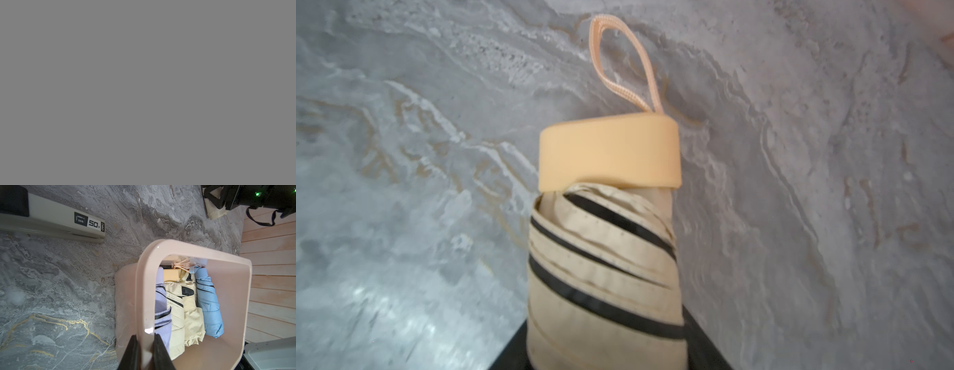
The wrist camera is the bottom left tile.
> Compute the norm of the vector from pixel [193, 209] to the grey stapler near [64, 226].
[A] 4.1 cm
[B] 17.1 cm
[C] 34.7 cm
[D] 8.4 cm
[C] 34.7 cm
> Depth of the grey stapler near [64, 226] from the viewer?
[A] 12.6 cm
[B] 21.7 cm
[A] 12.6 cm
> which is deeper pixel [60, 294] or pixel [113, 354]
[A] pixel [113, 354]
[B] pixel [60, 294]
[A] pixel [113, 354]
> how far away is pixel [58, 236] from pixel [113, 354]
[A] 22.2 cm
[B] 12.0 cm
[A] 22.2 cm
